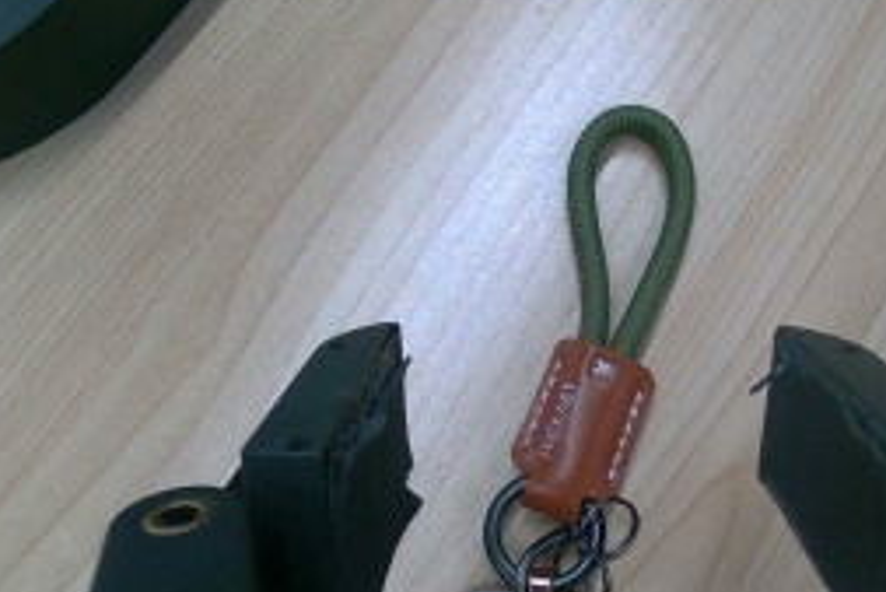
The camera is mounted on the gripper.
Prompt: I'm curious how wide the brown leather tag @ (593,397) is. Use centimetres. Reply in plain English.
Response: Side to side, the width of the brown leather tag @ (593,397) is about 2.5 cm.

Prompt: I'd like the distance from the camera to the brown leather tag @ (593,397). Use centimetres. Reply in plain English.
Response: In this image, the depth of the brown leather tag @ (593,397) is roughly 17.4 cm.

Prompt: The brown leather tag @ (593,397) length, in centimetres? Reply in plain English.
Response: End to end, the brown leather tag @ (593,397) spans about 3.9 cm.

